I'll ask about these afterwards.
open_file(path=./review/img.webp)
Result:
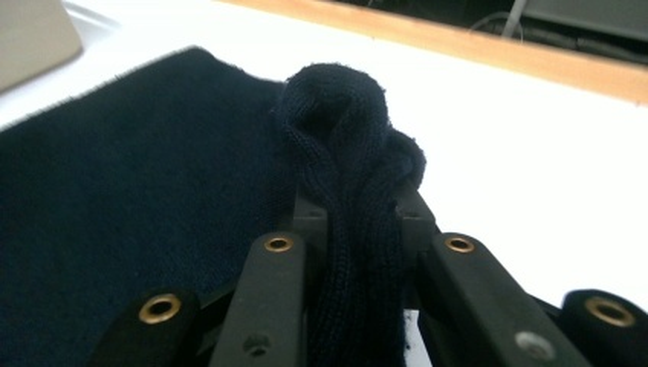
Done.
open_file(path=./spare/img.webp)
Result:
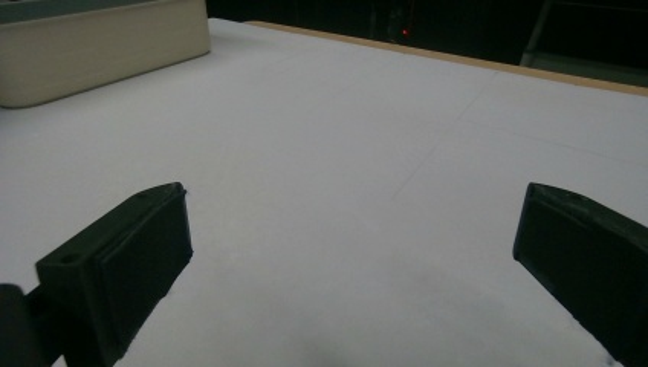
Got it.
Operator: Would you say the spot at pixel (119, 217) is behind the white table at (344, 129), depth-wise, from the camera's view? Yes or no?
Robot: no
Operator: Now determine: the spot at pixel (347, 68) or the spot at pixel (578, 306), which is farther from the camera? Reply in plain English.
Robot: The spot at pixel (347, 68) is the more distant one.
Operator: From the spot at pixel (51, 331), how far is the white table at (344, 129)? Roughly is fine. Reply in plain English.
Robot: Straight line: 25 cm.
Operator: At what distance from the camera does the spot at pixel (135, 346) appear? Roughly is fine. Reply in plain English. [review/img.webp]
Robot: Close to 5 cm.
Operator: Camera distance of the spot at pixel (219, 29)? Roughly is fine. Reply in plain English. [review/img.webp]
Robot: I'd say 33 cm.
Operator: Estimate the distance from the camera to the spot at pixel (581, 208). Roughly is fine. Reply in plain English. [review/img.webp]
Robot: 18 cm or so.
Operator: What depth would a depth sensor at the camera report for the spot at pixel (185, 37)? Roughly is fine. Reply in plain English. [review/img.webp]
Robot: Roughly 32 cm.
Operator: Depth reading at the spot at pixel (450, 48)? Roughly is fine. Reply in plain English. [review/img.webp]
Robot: About 32 cm.
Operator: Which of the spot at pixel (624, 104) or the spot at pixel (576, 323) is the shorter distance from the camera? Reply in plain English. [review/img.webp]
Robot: That would be the spot at pixel (576, 323).
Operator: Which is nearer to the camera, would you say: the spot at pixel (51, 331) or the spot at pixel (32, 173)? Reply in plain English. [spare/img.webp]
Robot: The closer one is the spot at pixel (51, 331).
